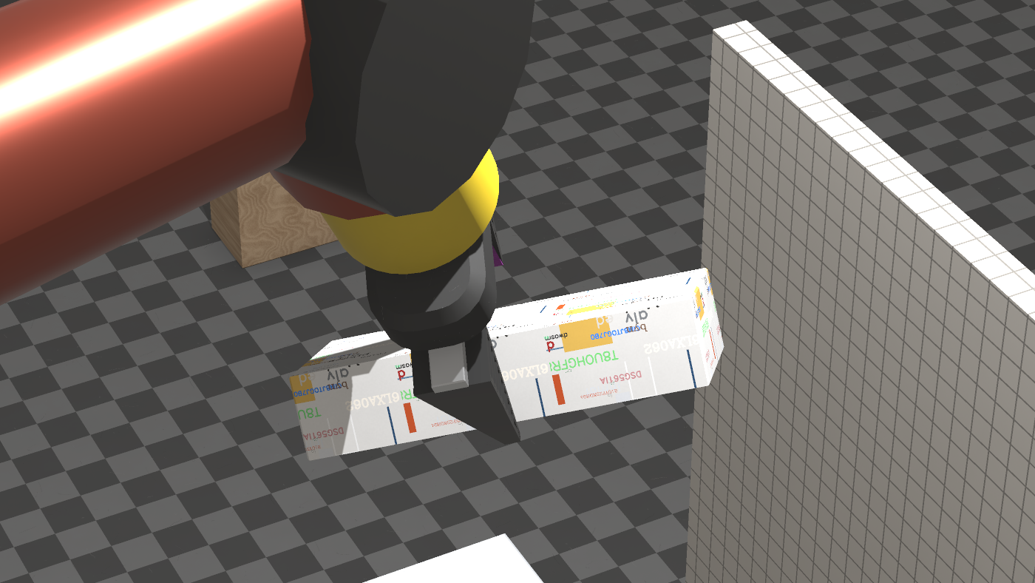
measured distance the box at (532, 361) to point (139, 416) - 171.4 cm
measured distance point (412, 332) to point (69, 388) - 185.5 cm
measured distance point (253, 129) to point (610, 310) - 30.9 cm
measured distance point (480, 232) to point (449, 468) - 171.9 cm
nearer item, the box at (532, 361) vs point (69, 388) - the box at (532, 361)
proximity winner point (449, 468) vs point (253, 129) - point (253, 129)
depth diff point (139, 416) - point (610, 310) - 166.4 cm
